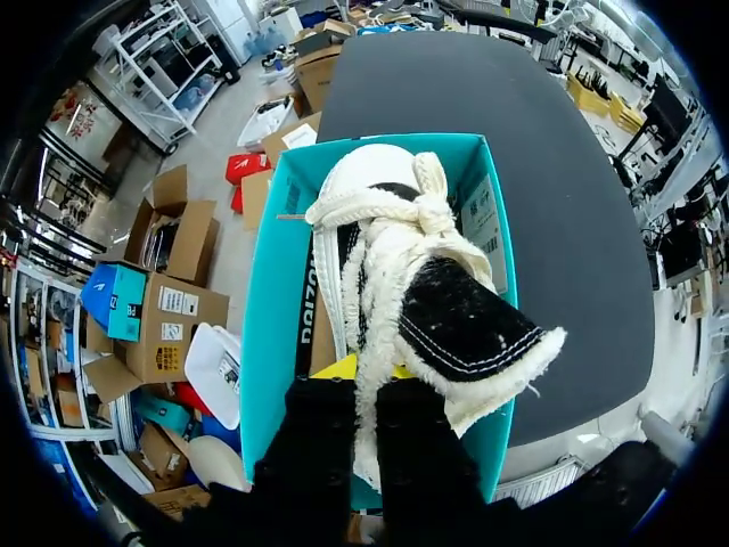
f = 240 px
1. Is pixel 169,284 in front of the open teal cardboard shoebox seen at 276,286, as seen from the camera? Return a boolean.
False
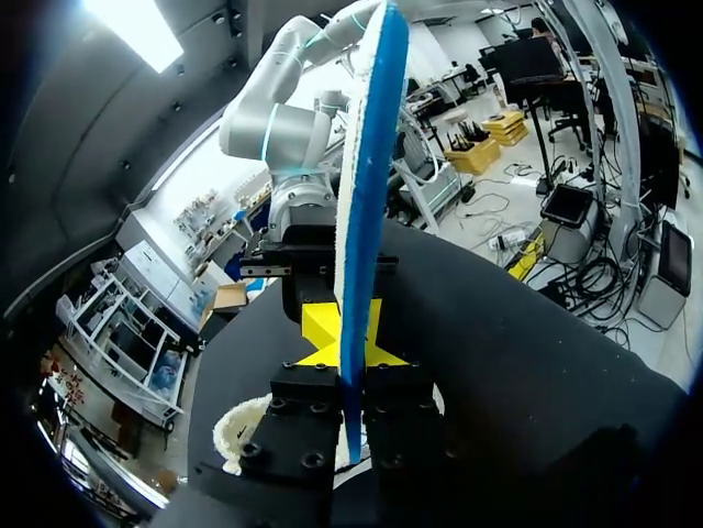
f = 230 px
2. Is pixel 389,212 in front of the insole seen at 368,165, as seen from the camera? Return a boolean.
False
